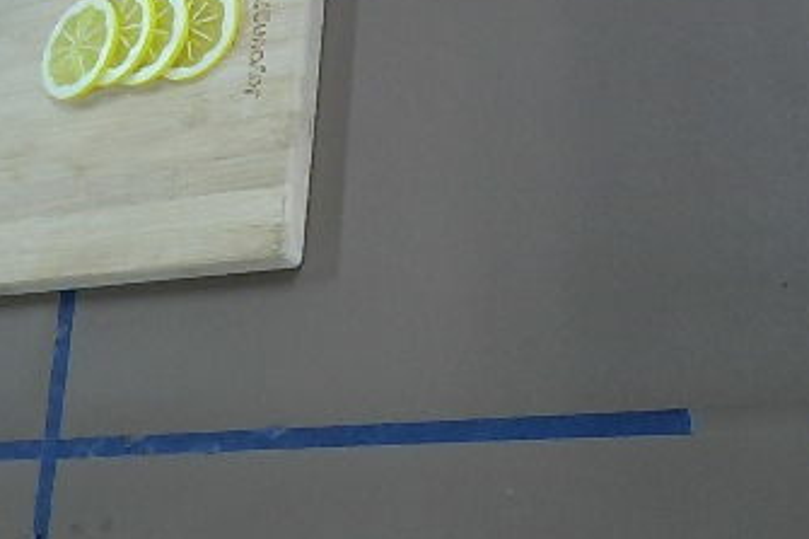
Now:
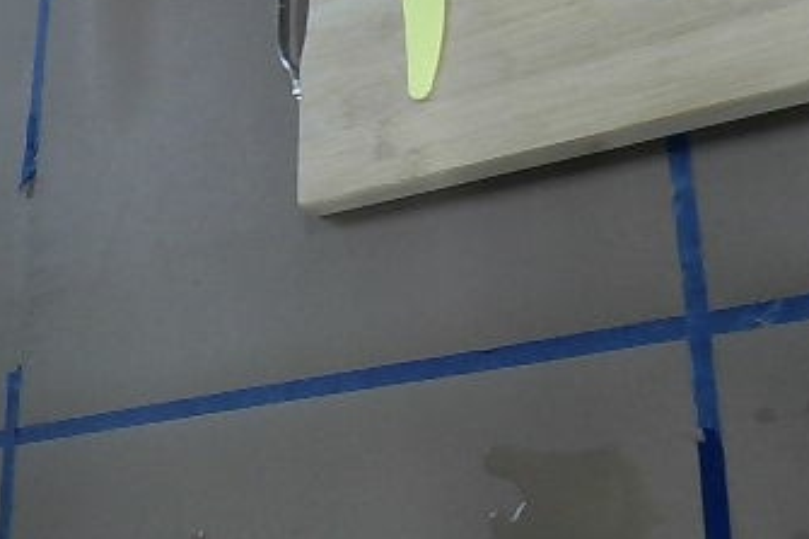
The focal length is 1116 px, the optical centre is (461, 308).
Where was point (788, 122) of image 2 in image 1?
[138, 294]
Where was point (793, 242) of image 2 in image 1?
[120, 393]
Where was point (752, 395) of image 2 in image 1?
[71, 511]
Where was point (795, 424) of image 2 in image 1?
[92, 538]
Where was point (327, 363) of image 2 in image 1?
out of view
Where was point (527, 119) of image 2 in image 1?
out of view
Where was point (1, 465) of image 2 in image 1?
out of view
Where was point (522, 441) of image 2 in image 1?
out of view
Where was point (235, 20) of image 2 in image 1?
out of view
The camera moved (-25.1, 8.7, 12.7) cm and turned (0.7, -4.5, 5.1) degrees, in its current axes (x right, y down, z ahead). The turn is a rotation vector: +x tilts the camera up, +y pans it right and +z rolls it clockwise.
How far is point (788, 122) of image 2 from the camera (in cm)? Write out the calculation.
Match in image 1: (138, 294)
Lens distortion: small
With the camera's turn undone = (138, 294) rotated by (-0.7, 4.5, -5.1) degrees = (232, 332)
Disparity in x = 232 - 788 = -556 px
Pixels from centre = 232 - 461 = -229 px
Depth = (focal length * move right - pixels from centre * move ahead) / disparity = (1116 * (-25.1) - (-229) * 12.7) / (-556) = (-28011.6 - (-2908.3)) / (-556) = -25103.3 / (-556) = 45.1 cm
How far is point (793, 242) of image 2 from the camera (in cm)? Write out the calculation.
Match in image 1: (120, 393)
Lens distortion: small
With the camera's turn undone = (120, 393) rotated by (-0.7, 4.5, -5.1) degrees = (223, 430)
Disparity in x = 223 - 793 = -570 px
Pixels from centre = 223 - 461 = -238 px
Depth = (focal length * move right - pixels from centre * move ahead) / disparity = (1116 * (-25.1) - (-238) * 12.7) / (-570) = (-28011.6 - (-3022.6)) / (-570) = -24989 / (-570) = 43.8 cm
